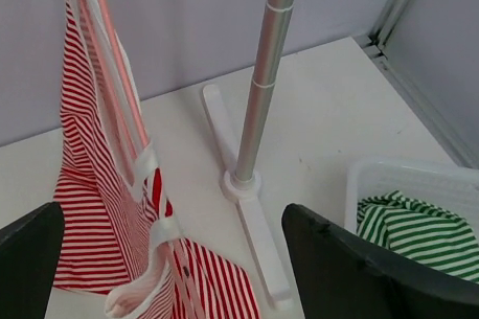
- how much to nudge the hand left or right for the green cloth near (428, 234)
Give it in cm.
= 29.3 to the right
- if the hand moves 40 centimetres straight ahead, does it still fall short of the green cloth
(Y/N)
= N
